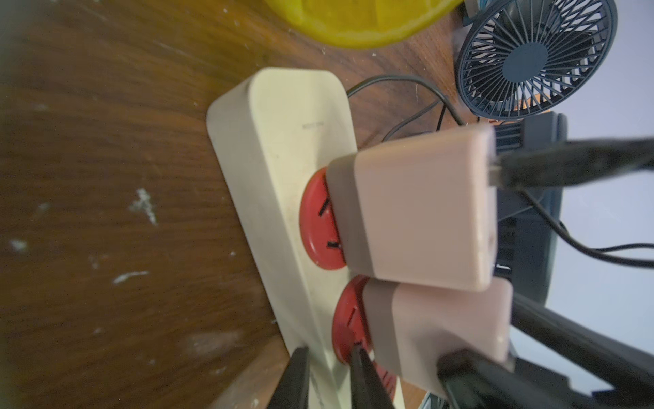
[request] Determine, in the wrist camera frame, whether the TCP must shift up or down to point straight at the black USB plug seen at (551, 166).
[reply] The gripper, to aim squarely at the black USB plug seen at (551, 166), must move in the image up.
[request] how much the gripper must go left-right, up-down and front-back for touching the cream power strip seen at (283, 141)? [inches]
[reply] Your fingertips get to the cream power strip seen at (283, 141) if you move the hand 0.6 inches left, 3.0 inches up and 0.6 inches forward.
[request] How much left-right adjustment before the fingers are lined up with the black USB plug seen at (551, 166)? [inches]
[reply] Lining my fingers up with the black USB plug seen at (551, 166) takes a sideways move of 2.1 inches right.
[request] Give the depth of the black USB plug seen at (551, 166) relative to the camera. [inches]
[reply] The range from the camera to the black USB plug seen at (551, 166) is 2.2 inches.
